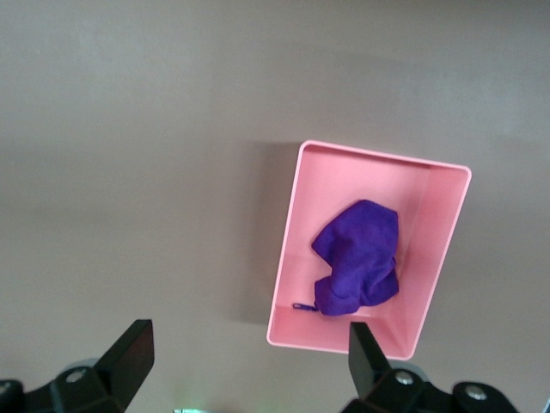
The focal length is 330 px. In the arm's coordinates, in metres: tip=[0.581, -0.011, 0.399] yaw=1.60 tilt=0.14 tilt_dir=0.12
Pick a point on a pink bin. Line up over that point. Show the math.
Pink bin: at (337, 175)
Where the gripper would land: (264, 183)
Error right in the picture ≈ 0.120 m
Error up in the picture ≈ 0.011 m
Picture right, in the arm's axes = (cos(yaw), sin(yaw)) = (cos(1.60), sin(1.60)) = (-0.029, 1.000)
Picture up, in the arm's axes = (-sin(yaw), cos(yaw)) = (-1.000, -0.029)
Move = error right · picture right + error up · picture up = 0.120 · (-0.029, 1.000) + 0.011 · (-1.000, -0.029) = (-0.014, 0.120) m
Goal = tip + move = (0.581, -0.011) + (-0.014, 0.120) = (0.567, 0.109) m
Distance to move = √((-0.014)² + 0.120²) = 0.121 m
Lined up already (within 0.02 m)? 0.121 ≥ 0.02, so no
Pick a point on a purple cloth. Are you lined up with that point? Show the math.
Purple cloth: at (357, 241)
Where the gripper would land: (264, 183)
Error right in the picture ≈ 0.151 m
Error up in the picture ≈ -0.091 m
Picture right, in the arm's axes = (cos(yaw), sin(yaw)) = (cos(1.60), sin(1.60)) = (-0.029, 1.000)
Picture up, in the arm's axes = (-sin(yaw), cos(yaw)) = (-1.000, -0.029)
Move = error right · picture right + error up · picture up = 0.151 · (-0.029, 1.000) + (-0.091) · (-1.000, -0.029) = (0.087, 0.154) m
Goal = tip + move = (0.581, -0.011) + (0.087, 0.154) = (0.668, 0.143) m
Distance to move = √(0.087² + 0.154²) = 0.177 m
Lined up (within 0.02 m)? 0.177 ≥ 0.02, so no
